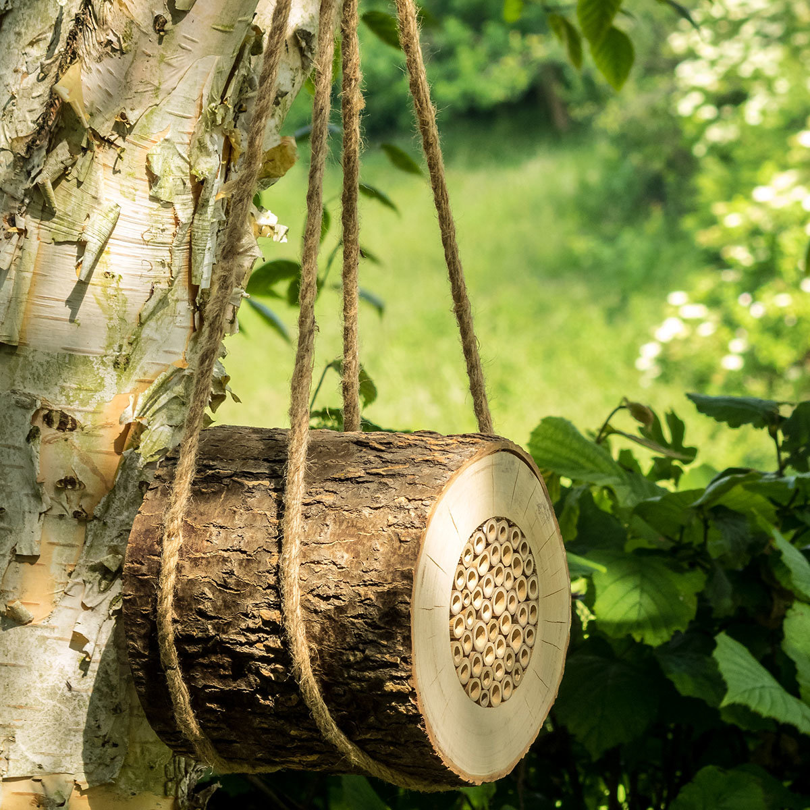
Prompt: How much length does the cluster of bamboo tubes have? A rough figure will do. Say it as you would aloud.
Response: Eleven centimetres.

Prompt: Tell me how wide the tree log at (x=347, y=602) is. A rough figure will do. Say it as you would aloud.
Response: Nineteen centimetres.

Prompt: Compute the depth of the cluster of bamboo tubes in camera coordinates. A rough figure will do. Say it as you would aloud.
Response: Seventy-seven centimetres.

